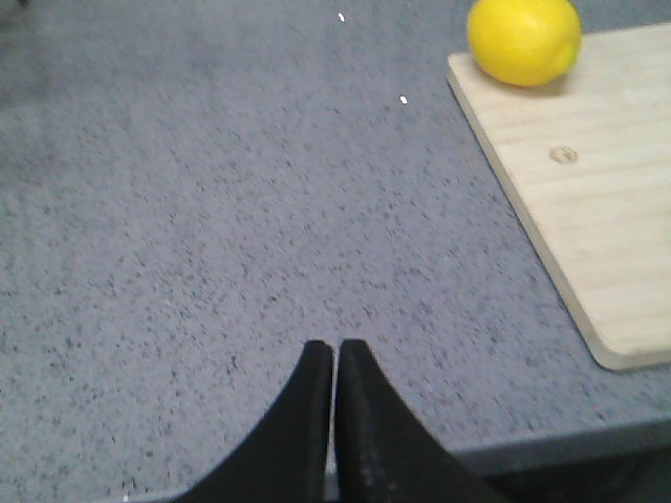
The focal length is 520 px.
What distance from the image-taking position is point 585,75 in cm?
40.0

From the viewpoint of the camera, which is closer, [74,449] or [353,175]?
[74,449]

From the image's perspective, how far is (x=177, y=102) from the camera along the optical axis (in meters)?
0.461

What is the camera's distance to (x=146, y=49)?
0.531 meters

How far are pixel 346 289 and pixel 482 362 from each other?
0.086 m

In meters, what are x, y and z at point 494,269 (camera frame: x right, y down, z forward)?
(0.093, 0.023, 0.306)

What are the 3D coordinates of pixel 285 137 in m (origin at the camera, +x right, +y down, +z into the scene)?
(-0.040, -0.074, 0.412)

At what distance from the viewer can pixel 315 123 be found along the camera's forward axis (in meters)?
0.422

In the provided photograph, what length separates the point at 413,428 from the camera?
3.02 inches

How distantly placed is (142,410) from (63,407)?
43mm

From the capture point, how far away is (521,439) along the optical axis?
0.240 meters

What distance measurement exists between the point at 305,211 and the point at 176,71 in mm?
239

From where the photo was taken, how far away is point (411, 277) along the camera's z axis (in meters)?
0.308

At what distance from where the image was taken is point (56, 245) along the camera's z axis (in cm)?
35.2

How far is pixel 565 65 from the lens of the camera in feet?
1.180

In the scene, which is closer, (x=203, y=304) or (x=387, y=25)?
(x=203, y=304)

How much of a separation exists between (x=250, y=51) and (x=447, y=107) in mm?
212

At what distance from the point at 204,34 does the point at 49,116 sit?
0.578 feet

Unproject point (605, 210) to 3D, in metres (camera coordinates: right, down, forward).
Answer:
(0.158, -0.012, 0.306)

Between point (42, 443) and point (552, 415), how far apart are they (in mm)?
249

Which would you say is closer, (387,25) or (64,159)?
(64,159)

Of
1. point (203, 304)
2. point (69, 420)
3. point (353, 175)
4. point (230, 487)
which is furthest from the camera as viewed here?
point (353, 175)

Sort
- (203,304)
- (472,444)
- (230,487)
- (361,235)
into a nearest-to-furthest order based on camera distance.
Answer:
(230,487)
(472,444)
(203,304)
(361,235)
